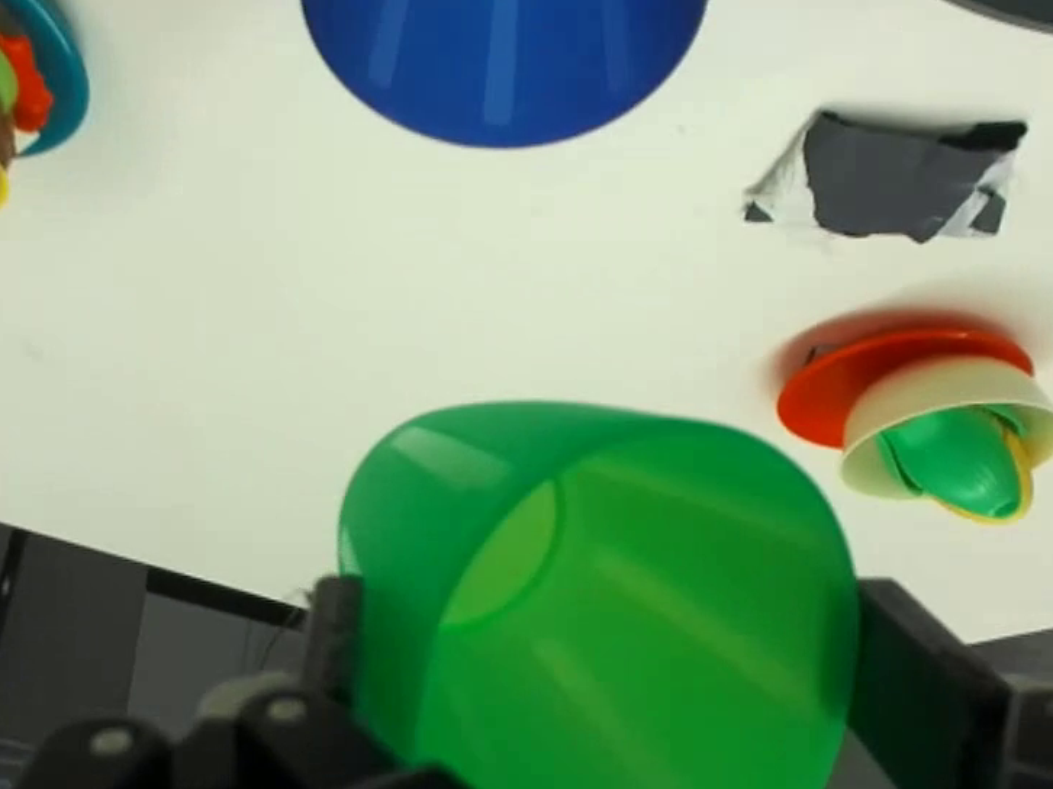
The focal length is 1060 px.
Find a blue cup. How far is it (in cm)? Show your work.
Position in the image: (504, 54)
Opposite edges: (322, 55), (682, 55)
Size in pixels = 682 - 322 = 360 px
True size ≈ 7.6 cm
Depth = focal length × true size / size in pixels = 1060 × 7.6 / 360 = 22.4 cm
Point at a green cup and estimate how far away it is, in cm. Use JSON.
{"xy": [595, 551], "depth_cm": 20.4}
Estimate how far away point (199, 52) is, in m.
0.336
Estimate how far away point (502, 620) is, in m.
0.210
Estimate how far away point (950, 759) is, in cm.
12.7
